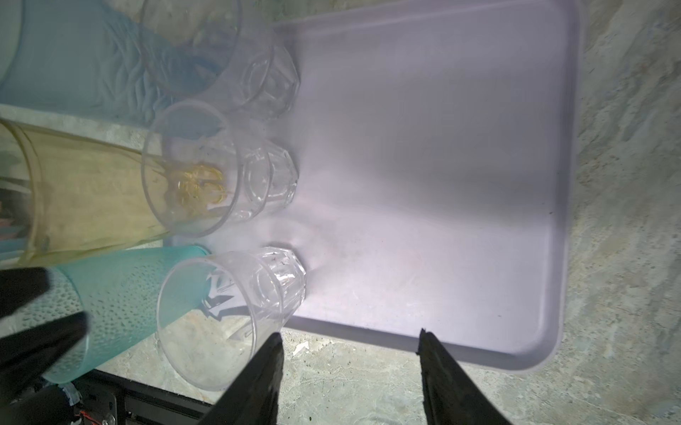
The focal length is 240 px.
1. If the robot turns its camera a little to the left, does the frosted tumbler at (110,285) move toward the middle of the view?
yes
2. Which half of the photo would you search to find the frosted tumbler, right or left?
left
